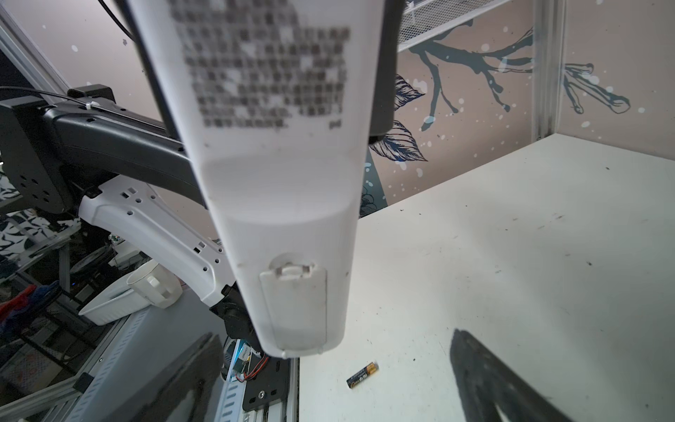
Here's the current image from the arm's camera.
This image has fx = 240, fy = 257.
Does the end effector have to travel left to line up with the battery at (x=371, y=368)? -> no
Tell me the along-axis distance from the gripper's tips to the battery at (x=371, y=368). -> Depth-wise, along the approach, the battery at (x=371, y=368) lies in front of the fingers by 0.135 metres.
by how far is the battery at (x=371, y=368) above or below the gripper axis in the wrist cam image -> Viewed through the wrist-mounted camera, the battery at (x=371, y=368) is displaced vertically from the gripper's boresight by 0.244 metres down.
